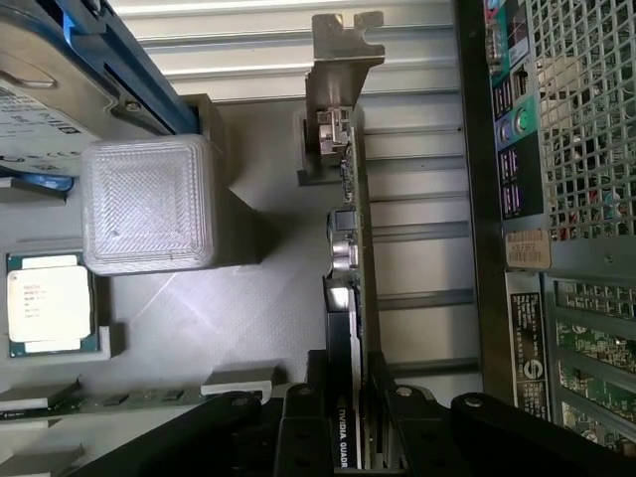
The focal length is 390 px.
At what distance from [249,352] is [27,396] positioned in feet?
0.369

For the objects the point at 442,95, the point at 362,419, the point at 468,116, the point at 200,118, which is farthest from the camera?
the point at 442,95

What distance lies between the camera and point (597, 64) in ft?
0.441

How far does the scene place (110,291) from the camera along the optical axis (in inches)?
8.46

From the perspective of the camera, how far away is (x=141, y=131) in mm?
154

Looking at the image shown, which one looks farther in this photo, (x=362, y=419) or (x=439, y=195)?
(x=439, y=195)

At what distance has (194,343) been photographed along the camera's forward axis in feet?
0.707

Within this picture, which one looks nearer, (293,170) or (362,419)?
(362,419)

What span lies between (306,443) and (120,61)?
11.3cm

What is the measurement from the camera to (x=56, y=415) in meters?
0.190

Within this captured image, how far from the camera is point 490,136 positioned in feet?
0.682

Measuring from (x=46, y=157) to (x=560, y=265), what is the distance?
227 mm

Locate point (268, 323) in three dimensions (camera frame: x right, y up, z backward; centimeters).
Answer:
(-2.7, -4.5, -21.7)

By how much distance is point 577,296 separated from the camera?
182mm

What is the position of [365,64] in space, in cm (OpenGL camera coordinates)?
(1.6, 6.0, -13.1)

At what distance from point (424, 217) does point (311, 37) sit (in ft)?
0.412

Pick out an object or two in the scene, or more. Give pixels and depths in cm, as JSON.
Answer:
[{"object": "card", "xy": [351, 248], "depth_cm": 15.4}]

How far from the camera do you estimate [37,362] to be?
7.96 inches
